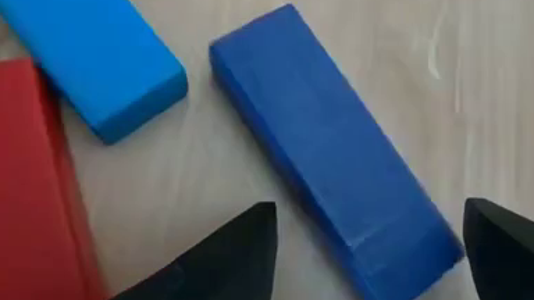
Prompt: What's the sideways direction that gets the gripper clear of the red bar at pixel [11, 250]?
Response: Right

Prompt: In the camera frame, which vertical direction should the end effector take to avoid the blue bar at pixel [107, 63]: down or up?
Response: Down

Prompt: The dark blue block at pixel [334, 154] stays put; if you carried the blue bar at pixel [107, 63] there, would you move it right or left across the image?
Response: Right

Prompt: With respect to the picture, does the red bar at pixel [11, 250] head down or up to reach the blue bar at pixel [107, 63]?
Response: Up

